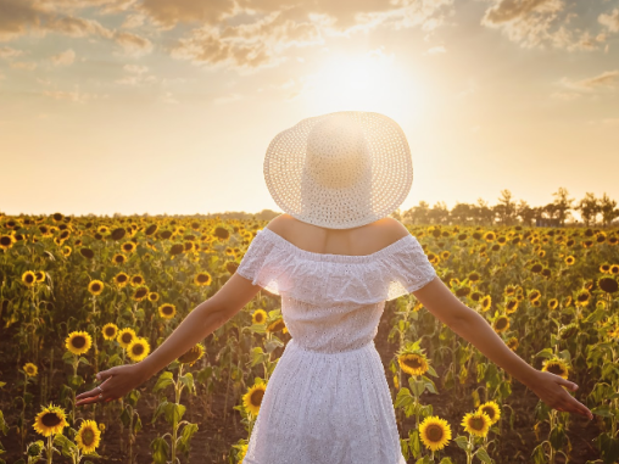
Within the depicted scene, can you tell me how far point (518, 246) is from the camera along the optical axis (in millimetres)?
13009

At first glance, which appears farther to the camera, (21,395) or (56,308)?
(56,308)

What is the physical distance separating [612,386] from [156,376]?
14.6 feet

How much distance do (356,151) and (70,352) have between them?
3991 mm

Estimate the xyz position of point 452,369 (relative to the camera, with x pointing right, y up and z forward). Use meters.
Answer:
(1.62, -1.55, 6.41)

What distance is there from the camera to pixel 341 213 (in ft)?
7.36

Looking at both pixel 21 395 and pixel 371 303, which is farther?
pixel 21 395

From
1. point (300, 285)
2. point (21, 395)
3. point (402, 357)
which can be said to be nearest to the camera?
point (300, 285)

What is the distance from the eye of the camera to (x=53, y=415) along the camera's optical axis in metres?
3.33

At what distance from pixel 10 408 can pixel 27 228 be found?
5986 mm

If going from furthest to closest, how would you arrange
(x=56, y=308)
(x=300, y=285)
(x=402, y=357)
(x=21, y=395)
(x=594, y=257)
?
(x=594, y=257) > (x=56, y=308) > (x=21, y=395) > (x=402, y=357) > (x=300, y=285)

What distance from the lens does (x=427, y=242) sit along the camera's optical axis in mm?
12570

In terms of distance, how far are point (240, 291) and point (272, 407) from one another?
1.64 ft

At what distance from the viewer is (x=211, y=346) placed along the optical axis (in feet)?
23.8

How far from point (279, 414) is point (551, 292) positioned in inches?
310

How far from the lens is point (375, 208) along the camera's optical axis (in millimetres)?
2344

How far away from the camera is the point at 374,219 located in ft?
7.50

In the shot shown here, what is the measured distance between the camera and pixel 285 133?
248cm

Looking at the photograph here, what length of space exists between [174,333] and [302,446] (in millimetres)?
691

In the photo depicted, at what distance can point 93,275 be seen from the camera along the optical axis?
741 centimetres

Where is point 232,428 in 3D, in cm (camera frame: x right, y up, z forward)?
(-72, -183, 532)

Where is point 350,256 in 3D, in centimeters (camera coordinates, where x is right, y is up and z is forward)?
(16, -10, 228)

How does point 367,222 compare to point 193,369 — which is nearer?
point 367,222
